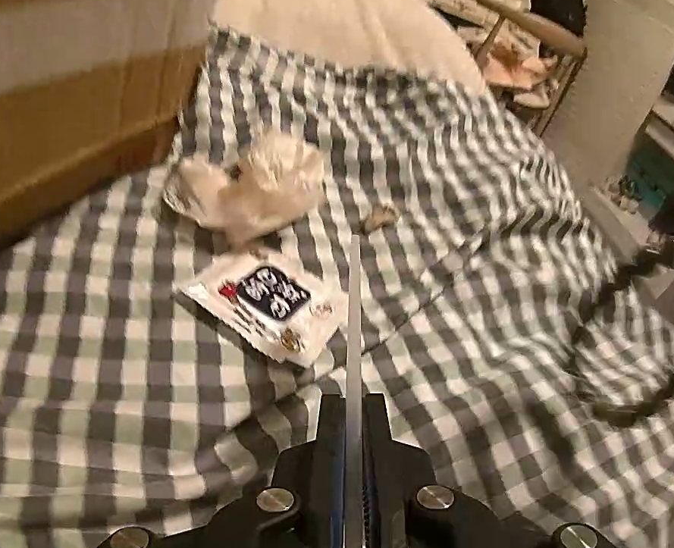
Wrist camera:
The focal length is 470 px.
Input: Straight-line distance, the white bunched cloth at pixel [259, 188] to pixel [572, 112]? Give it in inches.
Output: A straight line from the white bunched cloth at pixel [259, 188] to pixel [572, 112] would be 101.2 inches long.
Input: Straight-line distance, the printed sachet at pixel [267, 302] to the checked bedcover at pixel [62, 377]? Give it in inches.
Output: A straight line from the printed sachet at pixel [267, 302] to the checked bedcover at pixel [62, 377] would be 3.8 inches long.
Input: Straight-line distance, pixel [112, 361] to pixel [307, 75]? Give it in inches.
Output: A straight line from pixel [112, 361] to pixel [307, 75] would be 11.9 inches long.
